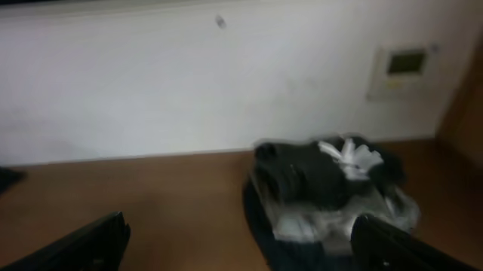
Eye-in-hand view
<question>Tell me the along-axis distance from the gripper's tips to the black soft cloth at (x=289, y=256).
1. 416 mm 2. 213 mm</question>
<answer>2</answer>
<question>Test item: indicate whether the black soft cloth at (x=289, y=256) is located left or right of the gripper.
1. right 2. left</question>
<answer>1</answer>
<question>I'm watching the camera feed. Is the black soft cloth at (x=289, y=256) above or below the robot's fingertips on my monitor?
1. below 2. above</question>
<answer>1</answer>
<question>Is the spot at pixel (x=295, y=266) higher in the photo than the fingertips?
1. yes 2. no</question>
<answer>2</answer>
